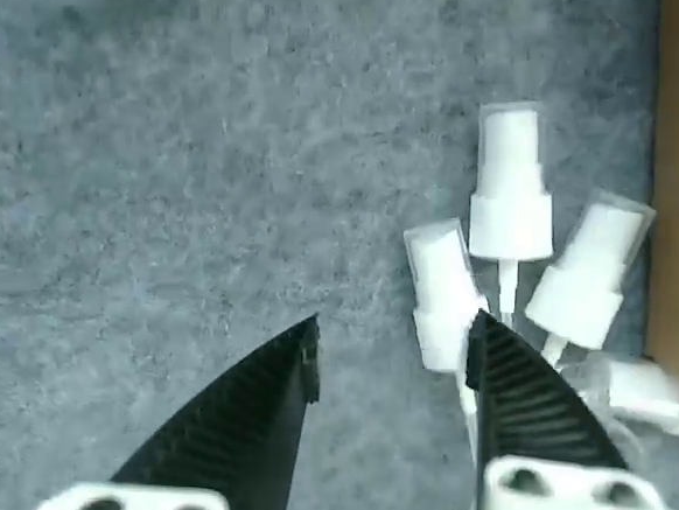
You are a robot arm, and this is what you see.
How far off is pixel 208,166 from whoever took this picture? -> roughly 16 cm
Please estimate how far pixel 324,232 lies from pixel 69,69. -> roughly 9 cm
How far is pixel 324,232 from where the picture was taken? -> roughly 16 cm
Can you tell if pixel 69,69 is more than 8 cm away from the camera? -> yes
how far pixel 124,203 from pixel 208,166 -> roughly 3 cm
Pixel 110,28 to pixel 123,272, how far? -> roughly 7 cm
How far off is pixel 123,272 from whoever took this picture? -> roughly 17 cm
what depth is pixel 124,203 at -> roughly 17 cm
